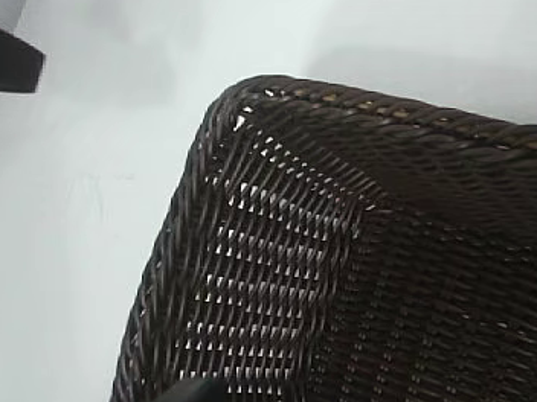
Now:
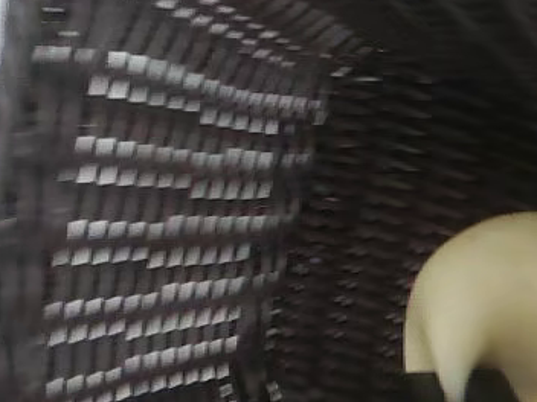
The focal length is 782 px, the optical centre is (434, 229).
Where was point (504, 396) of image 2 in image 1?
on the gripper
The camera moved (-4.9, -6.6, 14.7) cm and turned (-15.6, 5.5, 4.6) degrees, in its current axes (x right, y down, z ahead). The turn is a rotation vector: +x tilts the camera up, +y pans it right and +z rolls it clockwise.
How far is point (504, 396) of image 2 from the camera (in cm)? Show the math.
Same point in image 1: it moves with the camera, so can't triangulate
Depth ≈ 10.7 cm
